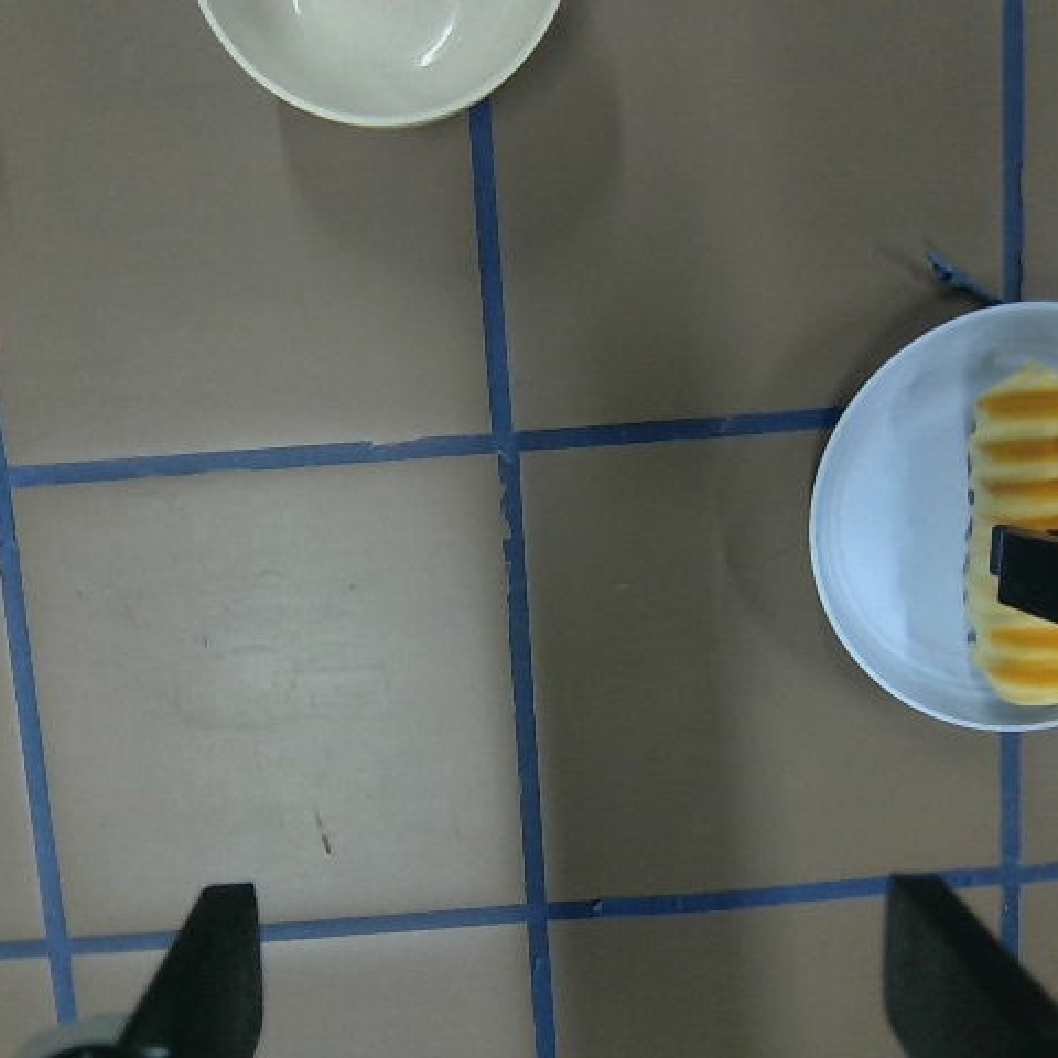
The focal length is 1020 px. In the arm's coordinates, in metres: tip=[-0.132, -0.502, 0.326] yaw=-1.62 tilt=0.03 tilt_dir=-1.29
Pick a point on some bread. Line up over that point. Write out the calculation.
Bread: pixel (1041, 439)
Going straight down, the gripper lands at: (500, 580)
Gap right in the image ~ 0.235 m
Gap up in the image ~ 0.064 m
Image right, in the arm's axes = (cos(yaw), sin(yaw)) = (cos(-1.62), sin(-1.62)) = (-0.049, -0.999)
Image up, in the arm's axes = (-sin(yaw), cos(yaw)) = (0.999, -0.049)
Move = gap right * image right + gap up * image up = 0.235 * (-0.049, -0.999) + 0.064 * (0.999, -0.049) = (0.052, -0.238) m
New position = tip + move = (-0.132, -0.502) + (0.052, -0.238) = (-0.080, -0.740) m
Distance to move = sqrt(0.052**2 + (-0.238)**2) = 0.244 m
Lined up already (within 0.02 m)? 0.244 >= 0.02, so no
